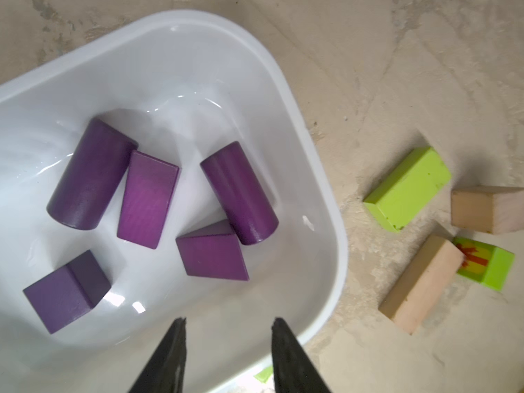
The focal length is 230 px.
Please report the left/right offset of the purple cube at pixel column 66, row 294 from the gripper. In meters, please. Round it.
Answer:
left: 0.10 meters
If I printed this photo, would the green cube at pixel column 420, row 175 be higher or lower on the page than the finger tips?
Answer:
higher
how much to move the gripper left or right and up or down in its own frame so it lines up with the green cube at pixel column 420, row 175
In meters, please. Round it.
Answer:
right: 0.14 meters, up: 0.02 meters
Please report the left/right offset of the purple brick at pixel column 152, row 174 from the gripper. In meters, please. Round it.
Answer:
left: 0.05 meters
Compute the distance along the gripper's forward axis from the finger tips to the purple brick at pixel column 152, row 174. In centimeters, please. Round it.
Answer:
7 centimeters
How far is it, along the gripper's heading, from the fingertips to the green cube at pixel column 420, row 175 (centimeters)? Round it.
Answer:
10 centimeters
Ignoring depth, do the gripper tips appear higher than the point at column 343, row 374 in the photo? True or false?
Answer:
true
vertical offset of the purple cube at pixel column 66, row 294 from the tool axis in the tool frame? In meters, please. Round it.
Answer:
down: 0.02 meters
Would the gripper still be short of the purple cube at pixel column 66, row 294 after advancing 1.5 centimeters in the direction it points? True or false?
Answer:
true
